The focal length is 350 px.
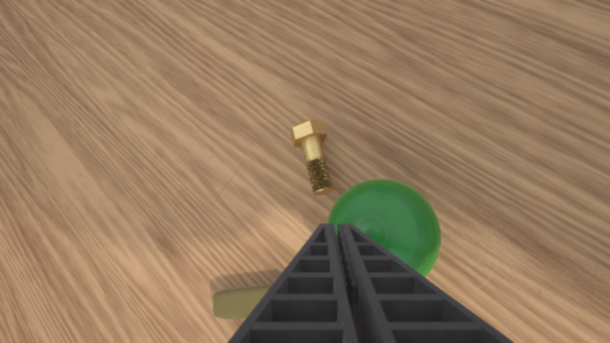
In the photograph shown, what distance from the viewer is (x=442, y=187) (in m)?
0.15

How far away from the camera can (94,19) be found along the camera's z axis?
26.6cm

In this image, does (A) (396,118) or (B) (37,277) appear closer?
(A) (396,118)

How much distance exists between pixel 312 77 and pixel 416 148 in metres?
0.07

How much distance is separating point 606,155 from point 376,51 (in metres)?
0.10

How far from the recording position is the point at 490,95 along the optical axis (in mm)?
148

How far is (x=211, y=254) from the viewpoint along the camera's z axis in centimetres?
18.5

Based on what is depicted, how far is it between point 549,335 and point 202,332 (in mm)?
152

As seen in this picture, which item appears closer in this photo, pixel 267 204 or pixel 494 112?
pixel 494 112

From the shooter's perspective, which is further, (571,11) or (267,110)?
(267,110)

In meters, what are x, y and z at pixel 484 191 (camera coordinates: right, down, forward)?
(0.074, 0.008, 0.142)

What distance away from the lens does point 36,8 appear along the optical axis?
30.1cm

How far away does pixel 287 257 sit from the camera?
0.17 m

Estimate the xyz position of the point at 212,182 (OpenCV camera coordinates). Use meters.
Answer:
(-0.052, 0.006, 0.194)

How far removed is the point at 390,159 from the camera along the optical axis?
15.9 centimetres

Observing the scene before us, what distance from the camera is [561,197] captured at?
13.1cm

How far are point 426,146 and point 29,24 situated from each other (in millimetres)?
348
